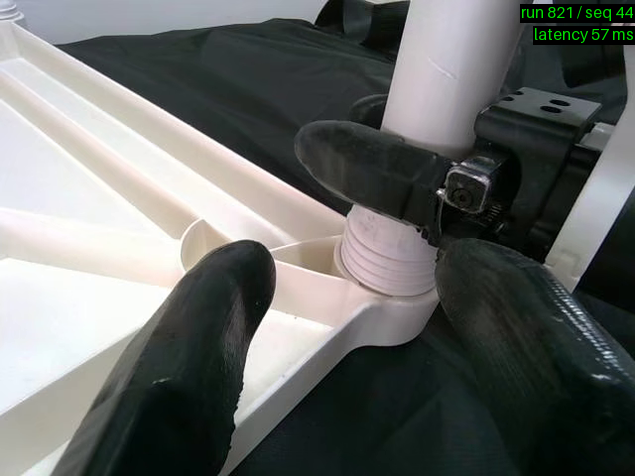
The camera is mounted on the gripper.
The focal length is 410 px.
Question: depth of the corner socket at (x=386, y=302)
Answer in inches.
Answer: 6.7

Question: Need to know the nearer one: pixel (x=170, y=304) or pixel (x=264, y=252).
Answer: pixel (x=170, y=304)

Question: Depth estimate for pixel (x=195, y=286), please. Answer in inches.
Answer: 2.8

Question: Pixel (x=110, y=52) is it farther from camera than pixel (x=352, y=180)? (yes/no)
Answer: Yes

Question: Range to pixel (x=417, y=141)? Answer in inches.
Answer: 5.4

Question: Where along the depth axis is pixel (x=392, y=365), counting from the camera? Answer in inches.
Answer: 7.1

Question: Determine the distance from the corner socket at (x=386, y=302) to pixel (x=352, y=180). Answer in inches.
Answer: 2.4

